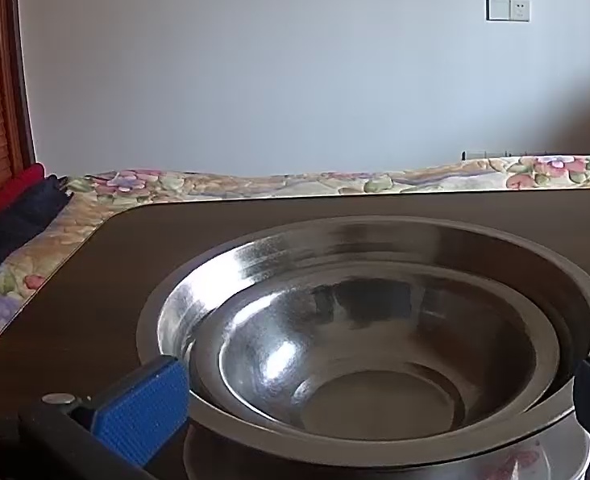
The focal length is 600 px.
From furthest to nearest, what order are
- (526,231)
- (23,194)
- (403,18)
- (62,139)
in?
(62,139) → (403,18) → (23,194) → (526,231)

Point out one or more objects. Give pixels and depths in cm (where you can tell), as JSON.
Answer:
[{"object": "floral plate", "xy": [509, 478]}, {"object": "nested steel bowls", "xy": [380, 357], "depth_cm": 26.1}]

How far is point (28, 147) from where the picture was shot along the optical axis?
1.336 meters

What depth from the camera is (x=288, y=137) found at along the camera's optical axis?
227.3cm

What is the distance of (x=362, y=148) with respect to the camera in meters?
2.276

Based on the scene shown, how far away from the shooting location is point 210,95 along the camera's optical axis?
7.305 feet

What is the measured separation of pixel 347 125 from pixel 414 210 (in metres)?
1.773

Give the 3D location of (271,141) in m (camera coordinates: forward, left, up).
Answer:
(2.282, 0.094, 0.371)

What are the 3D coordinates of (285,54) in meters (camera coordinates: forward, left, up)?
(2.162, 0.045, 0.680)

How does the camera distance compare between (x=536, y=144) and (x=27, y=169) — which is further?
(x=536, y=144)

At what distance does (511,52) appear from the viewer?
6.924 feet

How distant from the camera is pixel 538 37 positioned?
2085mm

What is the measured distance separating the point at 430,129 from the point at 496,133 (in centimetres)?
26.4

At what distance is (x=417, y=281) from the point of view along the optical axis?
26.4 cm

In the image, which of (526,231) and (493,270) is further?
(526,231)

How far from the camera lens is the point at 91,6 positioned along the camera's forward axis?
6.941 ft

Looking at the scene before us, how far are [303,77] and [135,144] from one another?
707mm

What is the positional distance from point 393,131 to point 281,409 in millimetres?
2101
